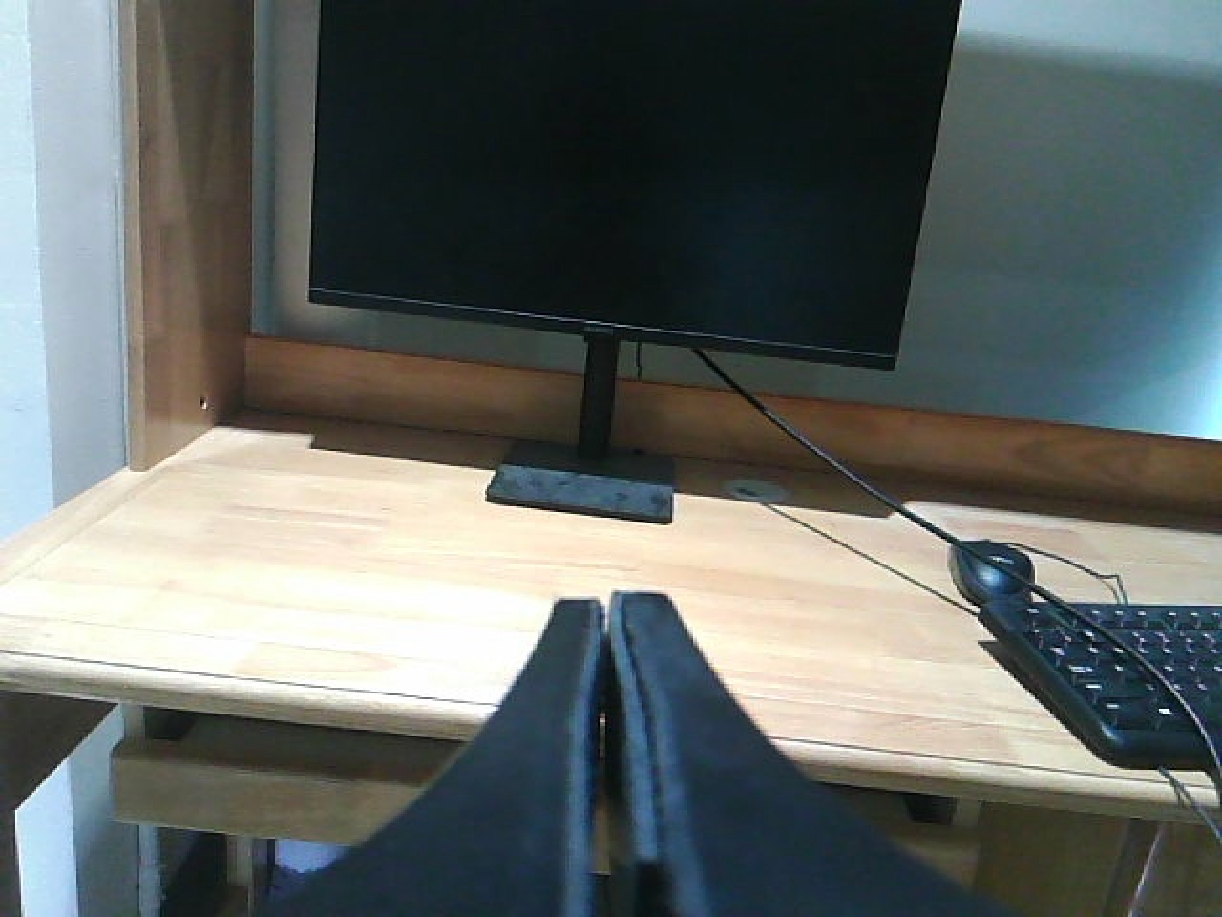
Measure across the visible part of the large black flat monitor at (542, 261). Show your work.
Actual span ≈ 56.0 cm
Opposite edges: (310, 261), (913, 261)
Apparent span = 913 - 310 = 603 px
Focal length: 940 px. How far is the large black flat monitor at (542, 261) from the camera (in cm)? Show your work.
Distance from the camera = focal length * actual span / apparent span = 940 * 56.0 / 603 = 87.3 cm
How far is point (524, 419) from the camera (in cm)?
104.4
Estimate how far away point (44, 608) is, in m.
0.598
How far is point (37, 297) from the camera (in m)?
0.785
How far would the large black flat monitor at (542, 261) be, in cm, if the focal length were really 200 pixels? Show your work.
Distance from the camera = focal length * actual span / apparent span = 200 * 56.0 / 603 = 18.6 cm
